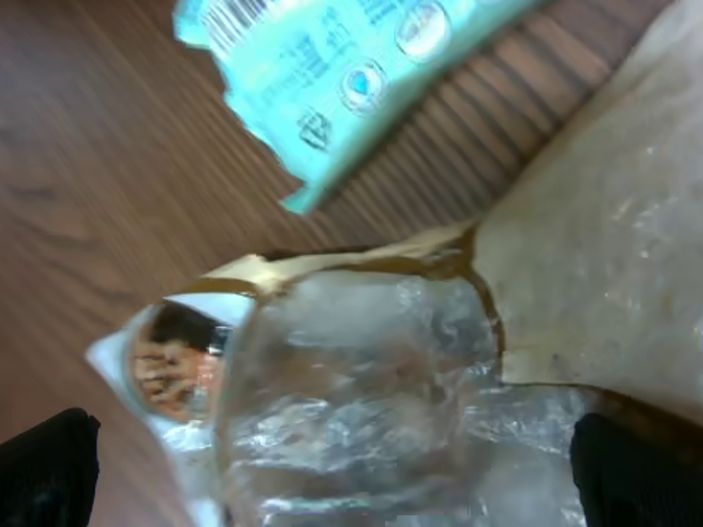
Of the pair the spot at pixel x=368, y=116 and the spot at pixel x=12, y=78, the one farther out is the spot at pixel x=12, y=78.
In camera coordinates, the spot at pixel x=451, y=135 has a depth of 136 mm.
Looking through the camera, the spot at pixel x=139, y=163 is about 182 mm away.
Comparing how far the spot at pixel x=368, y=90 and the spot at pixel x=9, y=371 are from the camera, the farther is the spot at pixel x=9, y=371.
